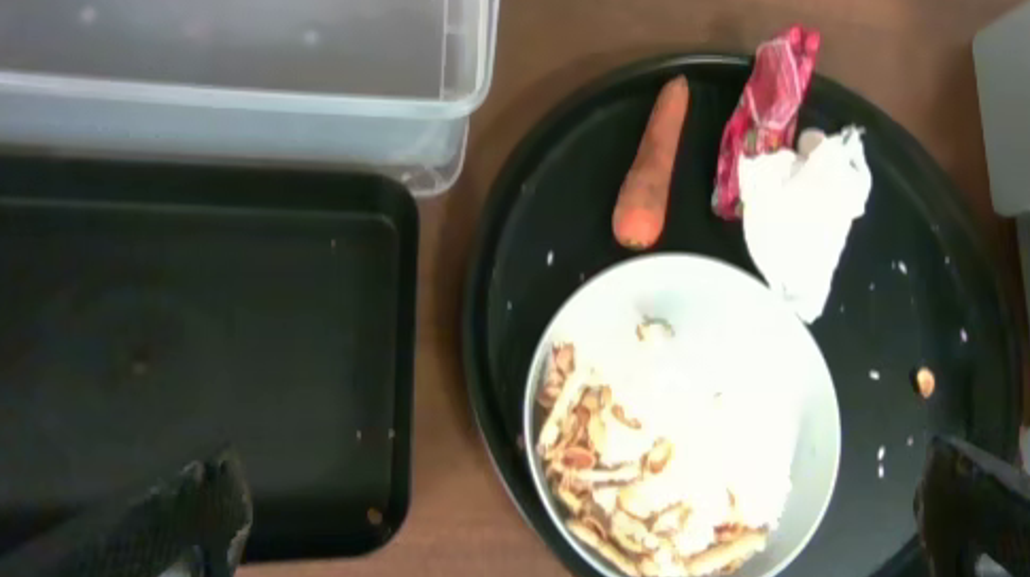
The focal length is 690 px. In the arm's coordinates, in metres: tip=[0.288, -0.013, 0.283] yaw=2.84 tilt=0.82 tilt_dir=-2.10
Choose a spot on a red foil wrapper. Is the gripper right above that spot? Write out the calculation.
Red foil wrapper: pixel (763, 124)
Going straight down, the gripper lands at: (453, 473)
Error right in the image ≈ 0.182 m
Error up in the image ≈ 0.219 m
Image right, in the arm's axes = (cos(yaw), sin(yaw)) = (cos(2.84), sin(2.84)) = (-0.955, 0.297)
Image up, in the arm's axes = (-sin(yaw), cos(yaw)) = (-0.297, -0.955)
Move = error right * image right + error up * image up = 0.182 * (-0.955, 0.297) + 0.219 * (-0.297, -0.955) = (-0.239, -0.155) m
New position = tip + move = (0.288, -0.013) + (-0.239, -0.155) = (0.049, -0.168) m
Length of the move = sqrt((-0.239)^2 + (-0.155)^2) = 0.285 m
Lined up (within 0.02 m)? 0.285 >= 0.02, so no
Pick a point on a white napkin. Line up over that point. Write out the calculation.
White napkin: pixel (805, 189)
Going straight down, the gripper lands at: (453, 473)
Error right in the image ≈ 0.215 m
Error up in the image ≈ 0.179 m
Image right, in the arm's axes = (cos(yaw), sin(yaw)) = (cos(2.84), sin(2.84)) = (-0.955, 0.297)
Image up, in the arm's axes = (-sin(yaw), cos(yaw)) = (-0.297, -0.955)
Move = error right * image right + error up * image up = 0.215 * (-0.955, 0.297) + 0.179 * (-0.297, -0.955) = (-0.258, -0.107) m
New position = tip + move = (0.288, -0.013) + (-0.258, -0.107) = (0.030, -0.120) m
Length of the move = sqrt((-0.258)^2 + (-0.107)^2) = 0.279 m
Lined up to begin with (within 0.02 m)? 0.279 >= 0.02, so no
